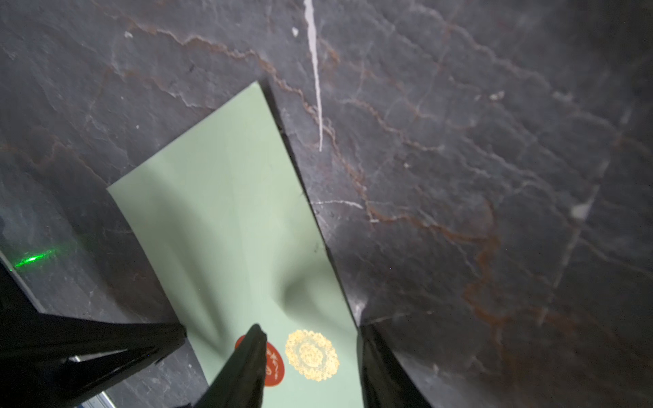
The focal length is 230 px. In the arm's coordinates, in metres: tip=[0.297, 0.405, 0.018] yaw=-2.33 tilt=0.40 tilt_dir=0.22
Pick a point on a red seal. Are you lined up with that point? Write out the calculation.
Red seal: at (275, 370)
Where the gripper would land: (320, 326)
Error right in the picture: about -0.024 m
Error up in the picture: about -0.033 m
Picture right, in the arm's axes = (cos(yaw), sin(yaw)) = (cos(-2.33), sin(-2.33)) = (-0.688, -0.725)
Picture up, in the arm's axes = (-sin(yaw), cos(yaw)) = (0.725, -0.688)
Move = error right * picture right + error up * picture up = -0.024 * (-0.688, -0.725) + (-0.033) * (0.725, -0.688) = (-0.007, 0.040) m
Goal = tip + move = (0.297, 0.405) + (-0.007, 0.040) = (0.290, 0.445) m
Distance to move = sqrt((-0.007)^2 + 0.040^2) = 0.041 m
Lined up (within 0.02 m)? 0.041 >= 0.02, so no
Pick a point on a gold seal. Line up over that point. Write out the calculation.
Gold seal: at (311, 354)
Where the gripper would land: (320, 326)
Error right in the picture: about -0.004 m
Error up in the picture: about -0.016 m
Picture right, in the arm's axes = (cos(yaw), sin(yaw)) = (cos(-2.33), sin(-2.33)) = (-0.688, -0.725)
Picture up, in the arm's axes = (-sin(yaw), cos(yaw)) = (0.725, -0.688)
Move = error right * picture right + error up * picture up = -0.004 * (-0.688, -0.725) + (-0.016) * (0.725, -0.688) = (-0.009, 0.014) m
Goal = tip + move = (0.297, 0.405) + (-0.009, 0.014) = (0.288, 0.419) m
Distance to move = sqrt((-0.009)^2 + 0.014^2) = 0.017 m
Lined up already (within 0.02 m)? 0.017 < 0.02, so yes
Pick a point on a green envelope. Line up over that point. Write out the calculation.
Green envelope: at (214, 206)
Where the gripper would land: (320, 326)
Error right in the picture: about -0.052 m
Error up in the picture: about 0.046 m
Picture right, in the arm's axes = (cos(yaw), sin(yaw)) = (cos(-2.33), sin(-2.33)) = (-0.688, -0.725)
Picture up, in the arm's axes = (-sin(yaw), cos(yaw)) = (0.725, -0.688)
Move = error right * picture right + error up * picture up = -0.052 * (-0.688, -0.725) + 0.046 * (0.725, -0.688) = (0.069, 0.006) m
Goal = tip + move = (0.297, 0.405) + (0.069, 0.006) = (0.366, 0.411) m
Distance to move = sqrt(0.069^2 + 0.006^2) = 0.069 m
Lined up already (within 0.02 m)? 0.069 >= 0.02, so no
